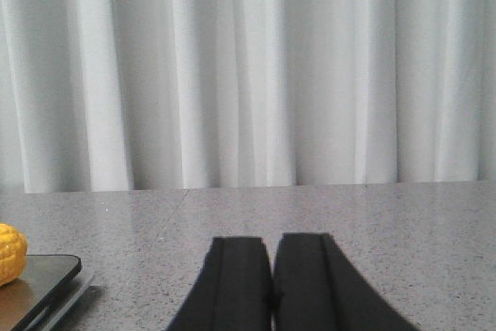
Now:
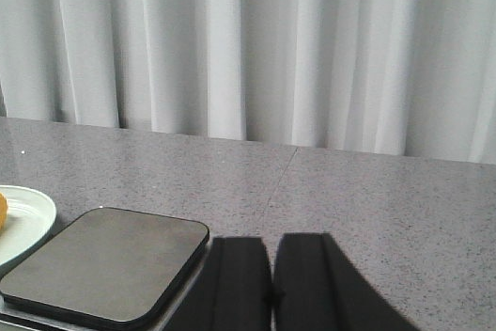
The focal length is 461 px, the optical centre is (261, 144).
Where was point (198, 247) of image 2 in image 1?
[65, 278]
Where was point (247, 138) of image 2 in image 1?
[135, 188]
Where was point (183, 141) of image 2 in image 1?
[61, 198]
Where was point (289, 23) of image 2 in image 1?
[169, 66]
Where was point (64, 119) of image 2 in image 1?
out of view
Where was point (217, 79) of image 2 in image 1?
[97, 128]
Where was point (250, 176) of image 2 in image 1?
[137, 218]
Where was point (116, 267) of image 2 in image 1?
out of view
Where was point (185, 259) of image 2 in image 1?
[48, 289]
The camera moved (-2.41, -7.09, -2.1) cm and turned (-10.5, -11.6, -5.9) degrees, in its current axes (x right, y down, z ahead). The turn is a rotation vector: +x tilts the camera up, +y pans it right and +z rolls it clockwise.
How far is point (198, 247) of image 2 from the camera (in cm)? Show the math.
Match in image 1: (65, 278)
Lens distortion: small
Without the rotation = (65, 278) rotated by (10.5, 11.6, 5.9) degrees = (165, 170)
Disparity in y = 170 − 247 = -77 px
Pixels from centre = 170 − 144 = 26 px
Depth = (focal length × move down − pixels from centre × move ahead) / disparity = (461 × (-7.09) − 26 × (-2.1)) / (-77) = (-3268.49 − (-54.6)) / (-77) = -3213.89 / (-77) = 41.7 cm
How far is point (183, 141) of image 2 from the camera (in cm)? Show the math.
Match in image 1: (61, 198)
Lens distortion: small
Without the rotation = (61, 198) rotated by (10.5, 11.6, 5.9) degrees = (165, 97)
Disparity in y = 97 − 141 = -44 px
Pixels from centre = 97 − 144 = -47 px
Depth = (focal length × move down − pixels from centre × move ahead) / disparity = (461 × (-7.09) − (-47) × (-2.1)) / (-44) = (-3268.49 − 98.7) / (-44) = -3367.19 / (-44) = 76.5 cm
